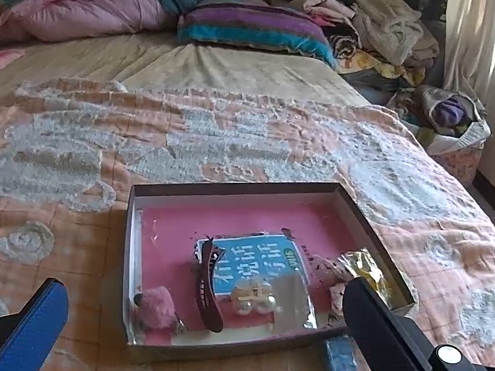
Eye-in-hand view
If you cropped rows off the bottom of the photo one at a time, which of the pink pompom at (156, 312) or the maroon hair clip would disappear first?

the pink pompom

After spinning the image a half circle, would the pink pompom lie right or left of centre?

right

